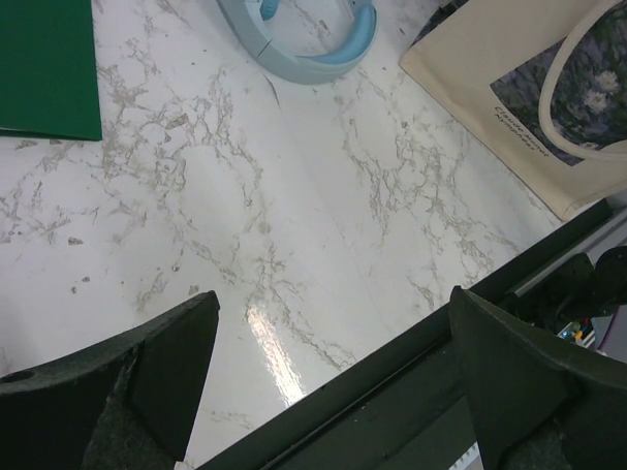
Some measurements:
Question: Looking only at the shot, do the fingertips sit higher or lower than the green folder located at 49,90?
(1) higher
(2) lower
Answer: 2

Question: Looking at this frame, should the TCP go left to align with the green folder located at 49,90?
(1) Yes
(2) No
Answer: 1

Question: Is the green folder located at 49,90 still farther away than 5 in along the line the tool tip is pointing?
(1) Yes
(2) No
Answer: 1

